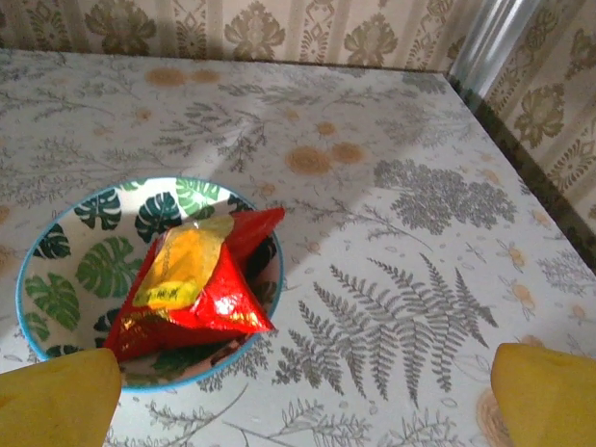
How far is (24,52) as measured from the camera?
0.380 metres

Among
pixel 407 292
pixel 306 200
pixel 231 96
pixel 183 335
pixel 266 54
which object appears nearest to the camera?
pixel 183 335

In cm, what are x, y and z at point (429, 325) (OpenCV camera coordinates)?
(8.7, 6.7, 24.7)

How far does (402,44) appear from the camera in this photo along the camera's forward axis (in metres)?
0.468

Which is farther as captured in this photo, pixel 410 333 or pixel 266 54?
pixel 266 54

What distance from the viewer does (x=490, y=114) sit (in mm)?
489

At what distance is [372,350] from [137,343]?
134 mm

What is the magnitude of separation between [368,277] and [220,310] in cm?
13.0

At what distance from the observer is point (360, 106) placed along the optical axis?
40.8 centimetres

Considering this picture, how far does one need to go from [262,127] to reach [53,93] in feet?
0.637

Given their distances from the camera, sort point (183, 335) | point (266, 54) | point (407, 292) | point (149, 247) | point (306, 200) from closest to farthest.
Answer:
point (183, 335), point (149, 247), point (407, 292), point (306, 200), point (266, 54)

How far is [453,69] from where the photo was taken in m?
0.499

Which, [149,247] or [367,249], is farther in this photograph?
[367,249]

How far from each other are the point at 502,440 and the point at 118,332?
215 mm

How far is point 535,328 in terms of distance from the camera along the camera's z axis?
0.842 ft

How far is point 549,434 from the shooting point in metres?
0.074

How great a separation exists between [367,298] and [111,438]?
164 millimetres

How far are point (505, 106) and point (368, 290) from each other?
35.0 cm

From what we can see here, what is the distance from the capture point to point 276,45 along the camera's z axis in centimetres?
44.2

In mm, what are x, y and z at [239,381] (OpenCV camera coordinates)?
(-32, 87, 207)

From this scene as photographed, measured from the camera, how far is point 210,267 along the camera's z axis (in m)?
0.167

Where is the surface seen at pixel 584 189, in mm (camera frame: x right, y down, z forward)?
(284, -34, 365)

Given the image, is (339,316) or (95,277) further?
(339,316)
